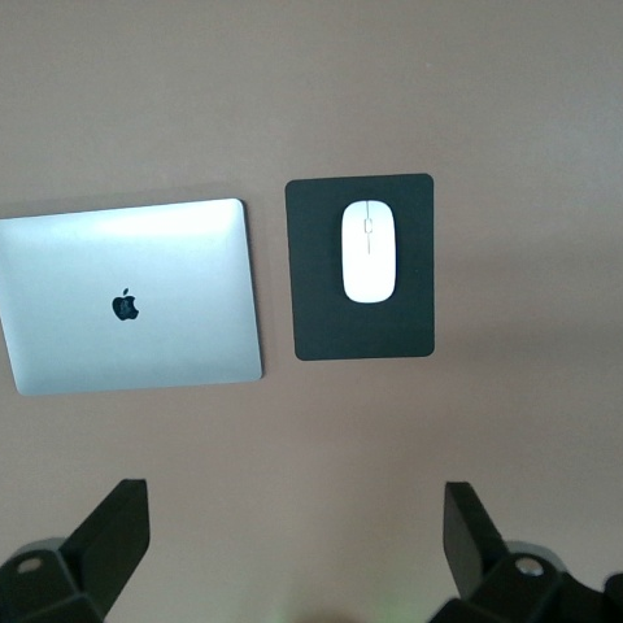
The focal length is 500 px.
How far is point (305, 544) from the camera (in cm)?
65.4
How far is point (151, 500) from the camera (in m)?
0.65
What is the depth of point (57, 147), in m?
0.56
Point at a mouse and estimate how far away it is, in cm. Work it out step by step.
Position in the image: (366, 253)
Opposite edges: (368, 200), (368, 303)
Span in pixels = 303 - 200 = 103 px
Physical span: about 11.4 cm
Distance from the camera = focal length * physical span / span in pixels = 500 * 11.4 / 103 = 55.3 cm
